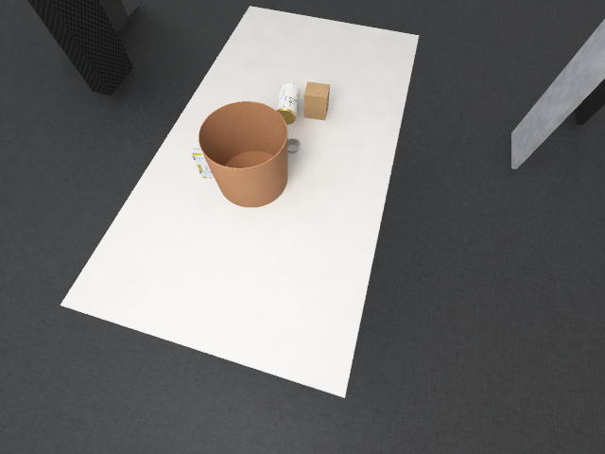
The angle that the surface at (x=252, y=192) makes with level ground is 88°.
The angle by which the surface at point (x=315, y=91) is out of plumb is 88°.
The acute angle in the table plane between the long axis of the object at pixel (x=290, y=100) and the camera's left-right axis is 83°.
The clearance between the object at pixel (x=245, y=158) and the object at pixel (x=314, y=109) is 178 mm.
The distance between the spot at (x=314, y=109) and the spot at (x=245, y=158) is 271 mm.
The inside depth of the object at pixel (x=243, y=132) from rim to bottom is 183 mm.
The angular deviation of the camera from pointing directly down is 27°.
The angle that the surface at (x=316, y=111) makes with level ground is 90°.
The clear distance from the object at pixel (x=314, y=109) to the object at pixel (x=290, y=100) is 21 mm.
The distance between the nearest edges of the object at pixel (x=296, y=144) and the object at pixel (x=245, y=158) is 31 mm.
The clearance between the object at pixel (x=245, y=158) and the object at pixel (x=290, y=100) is 118 mm.
